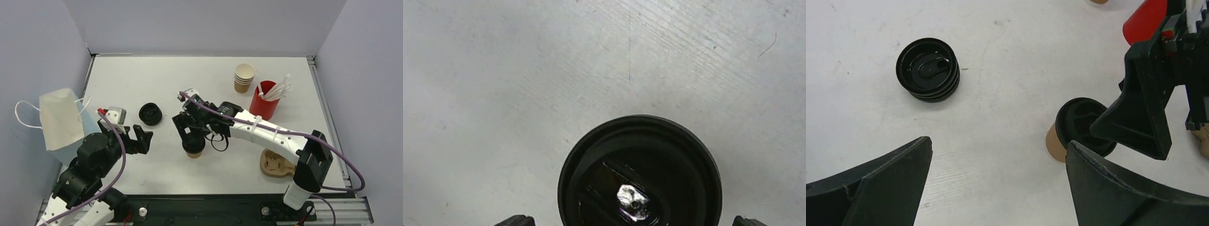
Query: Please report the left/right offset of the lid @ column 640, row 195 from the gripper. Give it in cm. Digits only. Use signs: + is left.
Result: -0.6
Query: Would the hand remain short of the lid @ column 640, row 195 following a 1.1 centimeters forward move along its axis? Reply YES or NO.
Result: YES
